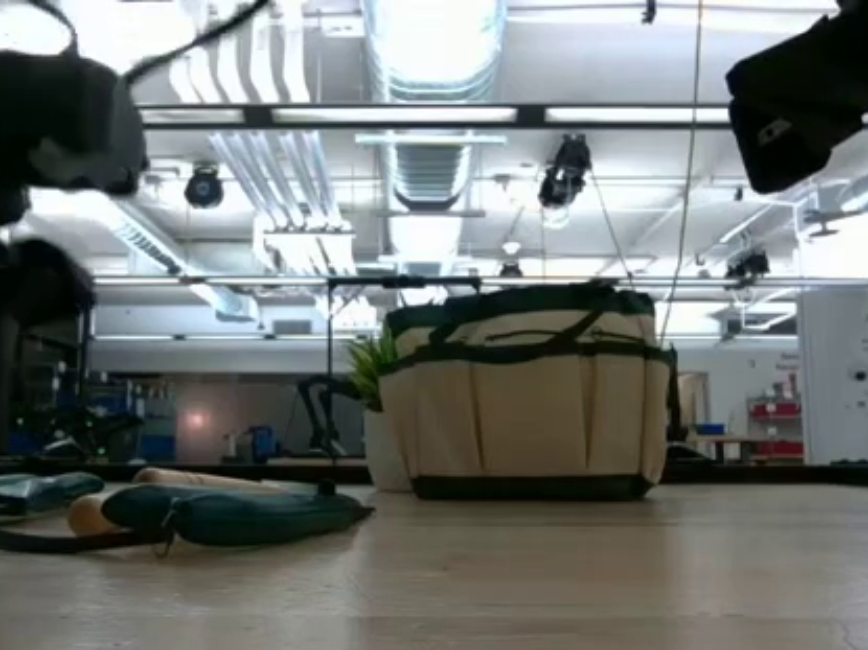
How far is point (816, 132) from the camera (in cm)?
32.8
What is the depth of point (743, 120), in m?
0.41
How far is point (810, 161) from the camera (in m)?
0.37
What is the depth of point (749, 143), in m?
0.40
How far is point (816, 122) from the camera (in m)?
0.32
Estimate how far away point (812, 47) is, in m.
0.29
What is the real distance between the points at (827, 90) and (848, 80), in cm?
0.8
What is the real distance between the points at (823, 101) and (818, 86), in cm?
2.8
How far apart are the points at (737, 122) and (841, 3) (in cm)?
7.4
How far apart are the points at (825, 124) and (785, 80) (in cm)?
4.2
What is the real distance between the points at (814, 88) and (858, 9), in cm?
3.8
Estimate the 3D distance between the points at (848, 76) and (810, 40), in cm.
2.2
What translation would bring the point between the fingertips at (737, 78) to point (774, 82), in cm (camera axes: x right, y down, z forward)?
1.3, 0.5, -0.6
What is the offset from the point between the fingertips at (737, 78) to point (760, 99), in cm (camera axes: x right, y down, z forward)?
1.3, 0.7, 0.6
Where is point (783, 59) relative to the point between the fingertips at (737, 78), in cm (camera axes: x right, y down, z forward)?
1.7, -0.6, -0.6
